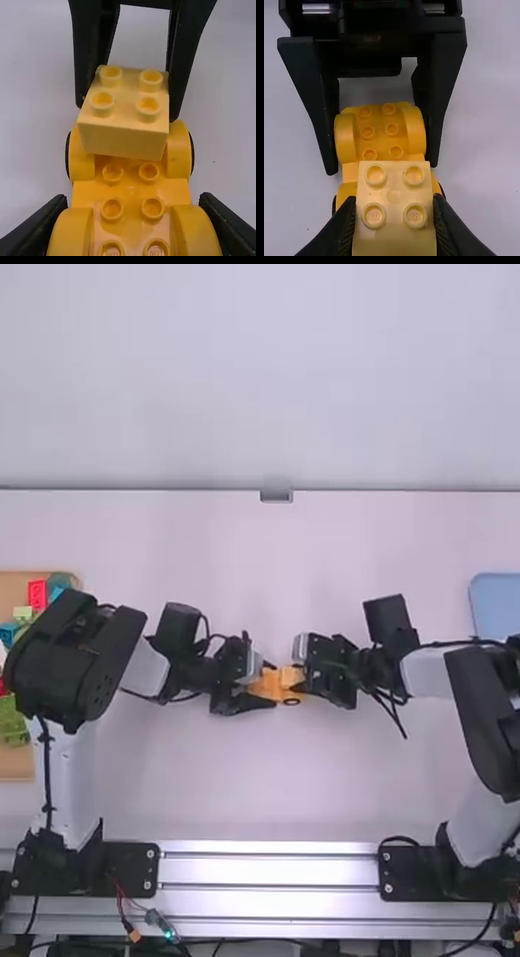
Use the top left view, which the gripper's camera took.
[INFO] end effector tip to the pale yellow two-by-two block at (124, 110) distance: 45 millimetres.
